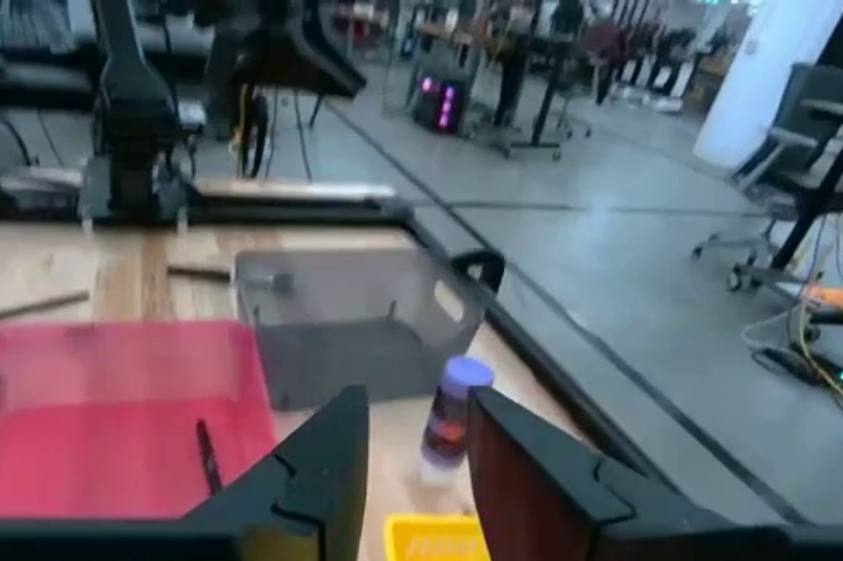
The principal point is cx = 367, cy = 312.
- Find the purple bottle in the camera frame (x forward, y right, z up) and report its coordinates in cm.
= (39.3, 5.0, -10.7)
